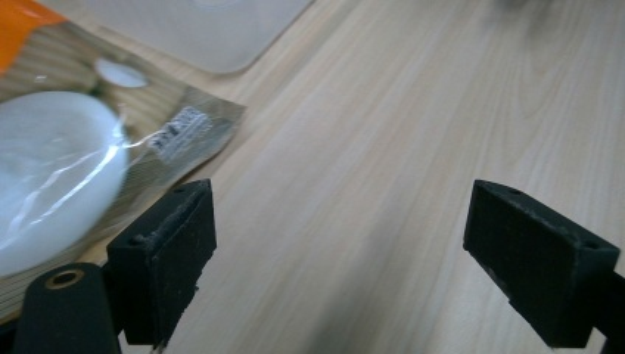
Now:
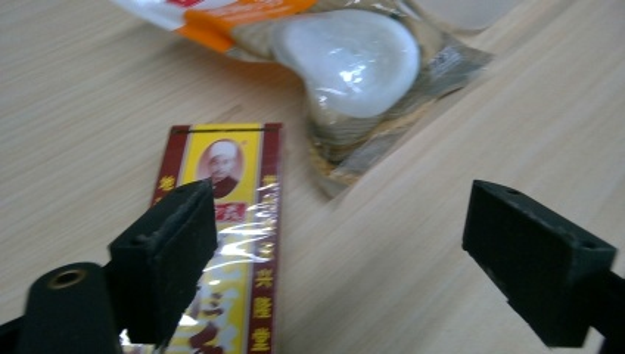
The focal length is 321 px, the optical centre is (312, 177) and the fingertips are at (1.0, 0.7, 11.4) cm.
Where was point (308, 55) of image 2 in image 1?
out of view
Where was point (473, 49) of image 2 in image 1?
[226, 101]
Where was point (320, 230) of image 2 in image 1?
out of view
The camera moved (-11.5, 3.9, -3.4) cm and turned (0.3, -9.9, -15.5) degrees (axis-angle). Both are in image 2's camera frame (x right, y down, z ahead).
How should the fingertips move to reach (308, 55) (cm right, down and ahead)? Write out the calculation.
Match in image 1: out of view, so can't triangulate
Estimated depth: about 16.2 cm
Right of the camera = (x - centre x) * depth / focal length = (308 - 312) * 16.2 / 321 = -0.2 cm
Down from the camera = (y - centre y) * depth / focal length = (55 - 177) * 16.2 / 321 = -6.2 cm
From the fingertips = (right, down, depth) - fingertips = (-0.2, -6.2, 16.2) - (1.0, 0.7, 11.4) = (-1.2, -6.9, 4.8) cm
Between the fingers? no
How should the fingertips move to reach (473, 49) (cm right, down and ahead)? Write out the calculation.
Match in image 1: (226, 101)
Lens distortion: small
Corrected for the turn = (226, 101) rotated by (-0.3, 9.9, 15.5) degrees = (305, 92)
Disparity in x = 305 - 473 = -168 px
Pixels from centre = 305 - 312 = -7 px
Depth = (focal length * move right - pixels from centre * move ahead) / disparity = (321 * (-11.5) - (-7) * (-3.4)) / (-168) = (-3691.5 - 23.8) / (-168) = -3715.3 / (-168) = 22.1 cm
Right of the camera = (x - centre x) * depth / focal length = (473 - 312) * 22.1 / 321 = 11.1 cm
Down from the camera = (y - centre y) * depth / focal length = (49 - 177) * 22.1 / 321 = -8.8 cm
From the fingertips = (right, down, depth) - fingertips = (11.1, -8.8, 22.1) - (1.0, 0.7, 11.4) = (10.1, -9.5, 10.7) cm
Between the fingers? no
